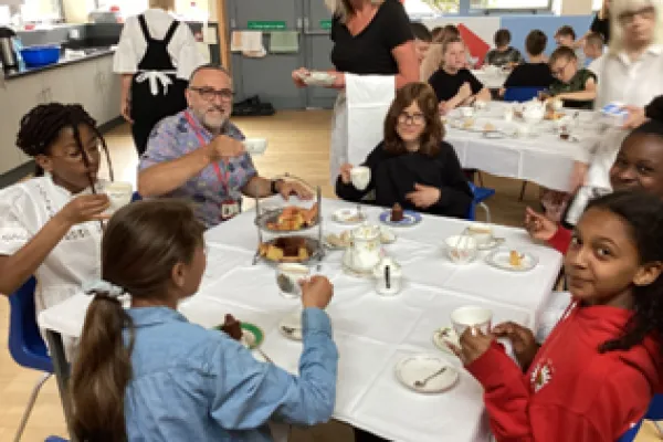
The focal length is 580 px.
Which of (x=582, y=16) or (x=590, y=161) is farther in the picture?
(x=582, y=16)

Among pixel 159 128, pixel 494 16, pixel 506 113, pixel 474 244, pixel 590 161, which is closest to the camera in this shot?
pixel 474 244

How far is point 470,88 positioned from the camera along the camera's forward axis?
14.5 feet

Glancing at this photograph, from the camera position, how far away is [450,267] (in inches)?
72.2

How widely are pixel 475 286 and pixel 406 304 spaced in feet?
0.77

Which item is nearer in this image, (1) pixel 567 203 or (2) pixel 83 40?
(1) pixel 567 203

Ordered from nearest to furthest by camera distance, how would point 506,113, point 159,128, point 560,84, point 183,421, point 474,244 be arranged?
point 183,421 < point 474,244 < point 159,128 < point 506,113 < point 560,84

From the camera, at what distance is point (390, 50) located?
298 centimetres

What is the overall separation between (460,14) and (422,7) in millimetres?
584

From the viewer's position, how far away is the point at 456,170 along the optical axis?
2.63 m

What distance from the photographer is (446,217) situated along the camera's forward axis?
2434 mm

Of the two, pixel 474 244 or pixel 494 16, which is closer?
pixel 474 244

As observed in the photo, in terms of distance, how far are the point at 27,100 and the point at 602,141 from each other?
16.2ft

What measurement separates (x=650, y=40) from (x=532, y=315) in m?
1.90

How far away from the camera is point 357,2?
2943 millimetres

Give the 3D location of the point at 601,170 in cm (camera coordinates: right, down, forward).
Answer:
(130, -24, 279)

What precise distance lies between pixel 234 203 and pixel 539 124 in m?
2.27

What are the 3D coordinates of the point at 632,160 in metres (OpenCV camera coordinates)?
(0.94, -0.19, 1.81)

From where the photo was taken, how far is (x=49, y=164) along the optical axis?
1.90 metres

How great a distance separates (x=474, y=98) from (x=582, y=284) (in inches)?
134

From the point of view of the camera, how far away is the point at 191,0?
858cm

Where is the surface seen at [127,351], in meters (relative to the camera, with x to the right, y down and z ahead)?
(-0.38, 0.24, 1.07)

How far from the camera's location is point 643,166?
70.4 inches
